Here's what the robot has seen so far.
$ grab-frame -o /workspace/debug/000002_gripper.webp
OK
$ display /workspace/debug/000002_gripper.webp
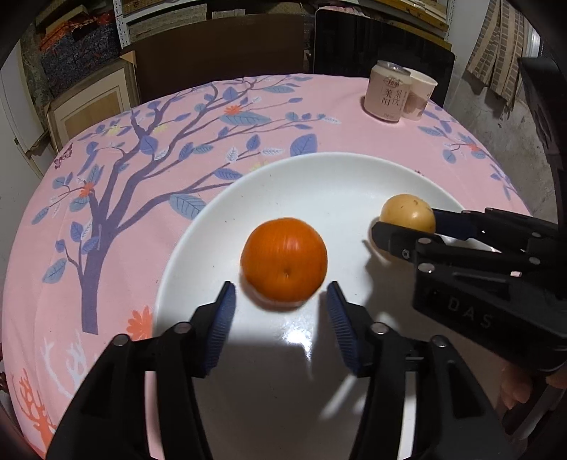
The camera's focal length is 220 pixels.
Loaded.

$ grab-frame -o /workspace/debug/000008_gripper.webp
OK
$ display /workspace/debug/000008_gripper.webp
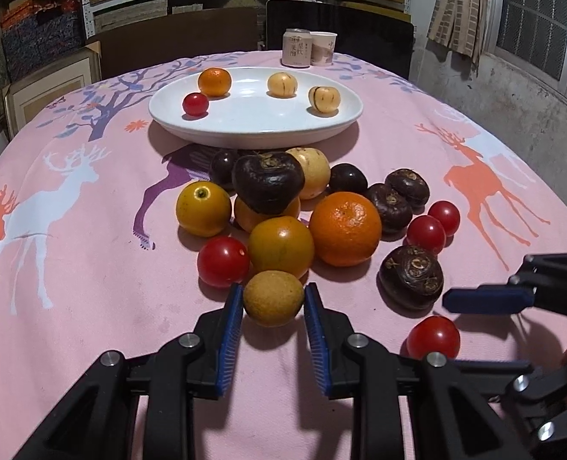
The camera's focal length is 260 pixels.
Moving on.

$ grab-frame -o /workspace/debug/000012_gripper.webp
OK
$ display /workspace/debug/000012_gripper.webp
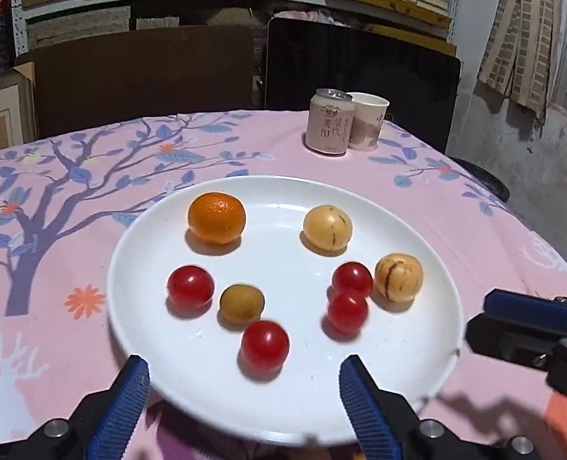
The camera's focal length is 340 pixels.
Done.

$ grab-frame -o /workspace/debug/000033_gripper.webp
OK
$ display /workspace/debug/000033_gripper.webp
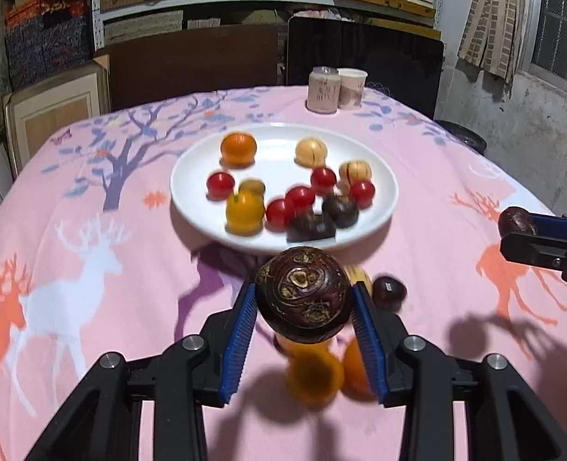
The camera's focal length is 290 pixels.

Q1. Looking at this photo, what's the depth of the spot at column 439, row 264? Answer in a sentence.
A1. From the viewpoint of this photo, the spot at column 439, row 264 is 257 millimeters away.

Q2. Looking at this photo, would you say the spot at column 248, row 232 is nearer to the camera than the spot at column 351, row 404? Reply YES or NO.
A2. NO.

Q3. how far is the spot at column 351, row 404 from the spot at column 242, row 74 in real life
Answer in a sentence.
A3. Measured point to point, the spot at column 242, row 74 and the spot at column 351, row 404 are 1399 millimeters apart.

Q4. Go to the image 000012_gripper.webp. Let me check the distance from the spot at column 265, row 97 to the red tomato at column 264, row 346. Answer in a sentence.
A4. A string stretched from the spot at column 265, row 97 to the red tomato at column 264, row 346 would measure 1211 millimeters.

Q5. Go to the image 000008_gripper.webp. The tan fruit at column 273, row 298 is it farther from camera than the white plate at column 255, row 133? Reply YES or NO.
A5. NO.

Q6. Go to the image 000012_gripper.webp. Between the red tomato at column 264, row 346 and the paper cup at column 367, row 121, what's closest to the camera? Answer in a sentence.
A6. Between the paper cup at column 367, row 121 and the red tomato at column 264, row 346, the nearer to the camera turns out to be the red tomato.

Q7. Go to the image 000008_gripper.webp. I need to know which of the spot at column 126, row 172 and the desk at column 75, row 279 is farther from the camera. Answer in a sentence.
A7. Between the spot at column 126, row 172 and the desk at column 75, row 279, the object deeper in the scene is the spot at column 126, row 172.

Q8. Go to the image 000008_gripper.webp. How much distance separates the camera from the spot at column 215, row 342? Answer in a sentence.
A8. The distance from the camera to the spot at column 215, row 342 comes out to 81 millimeters.

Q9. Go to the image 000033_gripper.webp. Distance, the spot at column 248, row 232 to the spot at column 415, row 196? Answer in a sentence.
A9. The straight-line distance between the spot at column 248, row 232 and the spot at column 415, row 196 is 221 millimeters.

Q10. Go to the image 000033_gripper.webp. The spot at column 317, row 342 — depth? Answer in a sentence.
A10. The spot at column 317, row 342 lies at roughly 109 millimeters from the camera.

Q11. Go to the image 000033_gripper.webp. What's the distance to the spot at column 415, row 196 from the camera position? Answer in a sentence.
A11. By my estimate, the spot at column 415, row 196 is 341 millimeters from the camera.

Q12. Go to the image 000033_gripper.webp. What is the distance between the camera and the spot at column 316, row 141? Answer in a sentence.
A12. The spot at column 316, row 141 is at a depth of 357 millimeters.

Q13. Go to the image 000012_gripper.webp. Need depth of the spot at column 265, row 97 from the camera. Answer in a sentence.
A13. From where the picture was taken, the spot at column 265, row 97 is about 1242 millimeters away.

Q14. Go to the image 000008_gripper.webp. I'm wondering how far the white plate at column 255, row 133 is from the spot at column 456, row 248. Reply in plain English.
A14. Straight-line distance, the spot at column 456, row 248 to the white plate at column 255, row 133: 188 millimeters.

